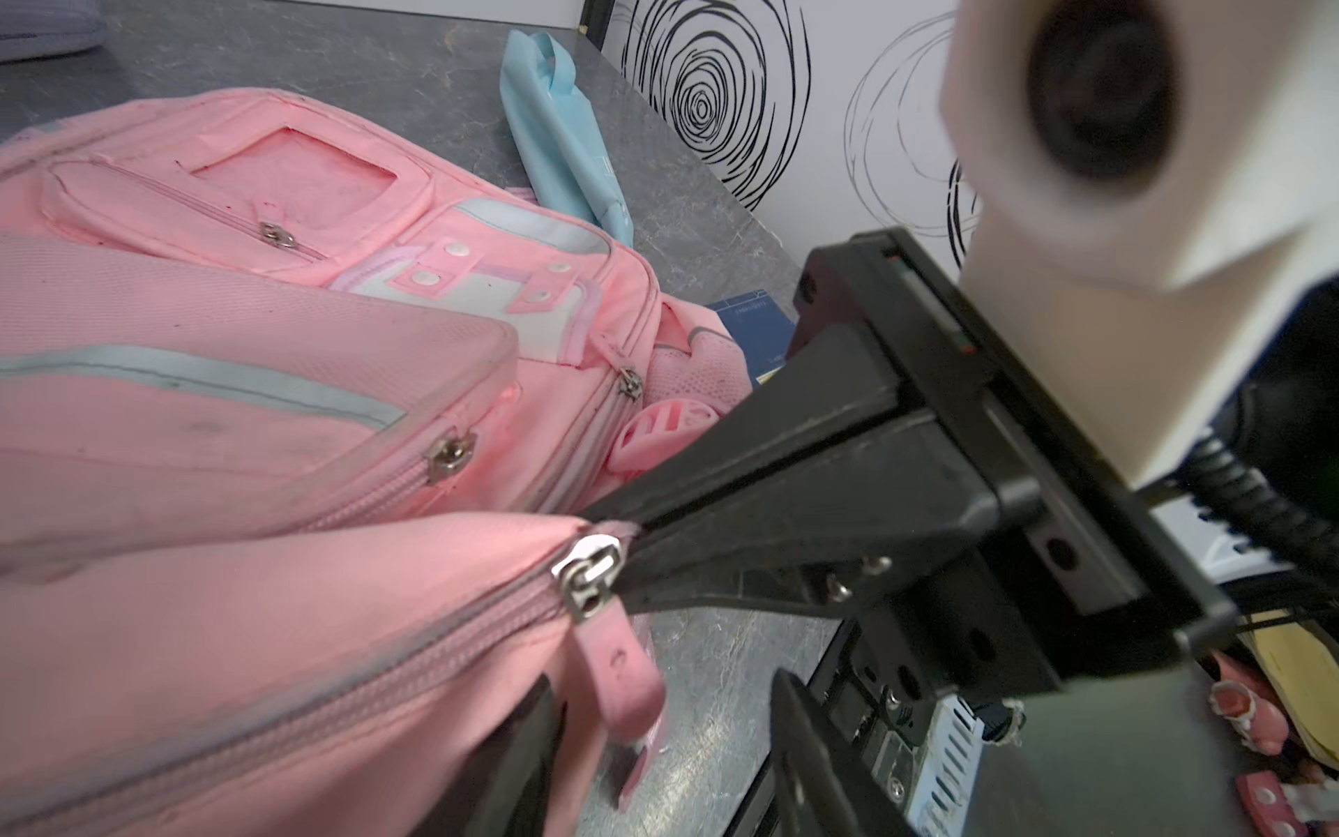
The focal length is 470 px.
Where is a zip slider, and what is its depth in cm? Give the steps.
Pixel: (590, 572)
Edge pixels: (581, 538), (645, 735)
Span in pixels = sqrt((645 - 581)^2 + (735 - 538)^2) = 207 px
Physical span: about 3.8 cm
Depth = focal length * physical span / span in pixels = 470 * 3.8 / 207 = 8.6 cm
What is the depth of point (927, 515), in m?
0.08
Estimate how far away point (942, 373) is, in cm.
9.4
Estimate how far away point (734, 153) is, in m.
0.66
